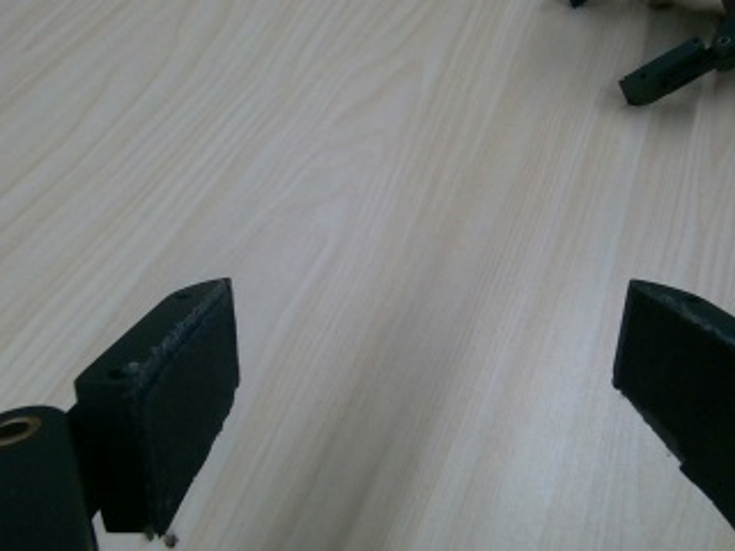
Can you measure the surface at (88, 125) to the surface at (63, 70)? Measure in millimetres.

around 42 mm

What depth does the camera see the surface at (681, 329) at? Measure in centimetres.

around 7.9 cm

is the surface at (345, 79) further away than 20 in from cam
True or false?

false

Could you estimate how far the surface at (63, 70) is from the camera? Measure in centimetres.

around 26.1 cm

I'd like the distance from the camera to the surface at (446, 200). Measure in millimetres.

around 240 mm

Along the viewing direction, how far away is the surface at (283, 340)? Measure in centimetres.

around 20.3 cm

